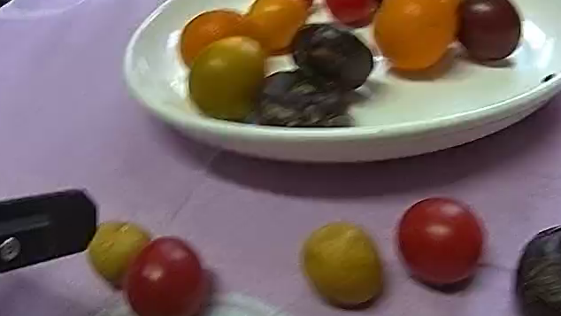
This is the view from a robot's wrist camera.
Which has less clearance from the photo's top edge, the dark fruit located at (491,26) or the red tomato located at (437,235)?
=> the dark fruit
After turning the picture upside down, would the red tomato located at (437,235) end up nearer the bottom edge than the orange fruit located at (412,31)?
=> no
